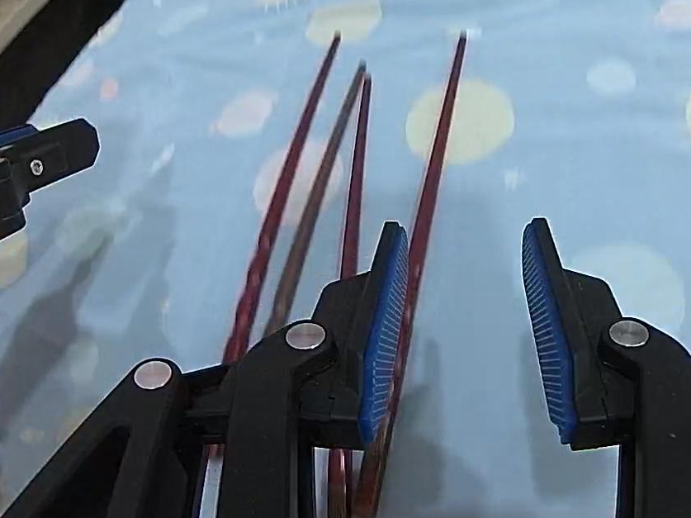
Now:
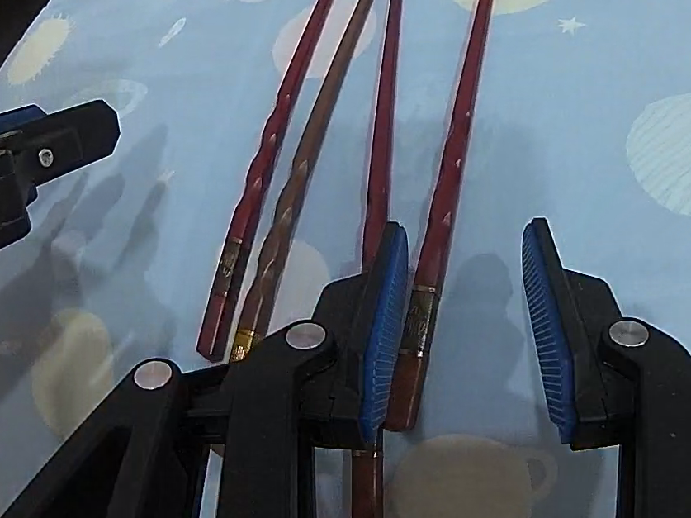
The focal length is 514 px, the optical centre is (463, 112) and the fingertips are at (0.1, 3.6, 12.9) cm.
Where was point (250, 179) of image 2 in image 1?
[238, 316]
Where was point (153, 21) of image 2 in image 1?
[145, 144]
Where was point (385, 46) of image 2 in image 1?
[350, 197]
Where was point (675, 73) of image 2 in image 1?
[604, 225]
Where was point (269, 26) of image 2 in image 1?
[249, 165]
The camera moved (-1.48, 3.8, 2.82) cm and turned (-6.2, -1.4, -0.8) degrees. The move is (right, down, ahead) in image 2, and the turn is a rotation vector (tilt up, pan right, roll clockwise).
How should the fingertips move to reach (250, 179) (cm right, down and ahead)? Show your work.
Match in image 1: (238, 316)
Lens distortion: too large to triangulate
Estimated depth ≈ 16.8 cm
Right of the camera ≈ -7.5 cm
Down from the camera ≈ 2.4 cm
Offset = (right, down, depth) - fingertips = (-7.5, 2.4, 16.8) - (0.1, 3.6, 12.9) = (-7.6, -1.2, 3.9) cm
Between the fingers? no
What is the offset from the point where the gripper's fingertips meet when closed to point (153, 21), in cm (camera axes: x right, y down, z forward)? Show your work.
Match in image 1: (145, 144)
Lens distortion: too large to triangulate
Estimated depth ≈ 24.5 cm
Right of the camera ≈ -17.3 cm
Down from the camera ≈ -5.0 cm
Offset = (right, down, depth) - fingertips = (-17.3, -5.0, 24.5) - (0.1, 3.6, 12.9) = (-17.4, -8.6, 11.6) cm
Between the fingers? no
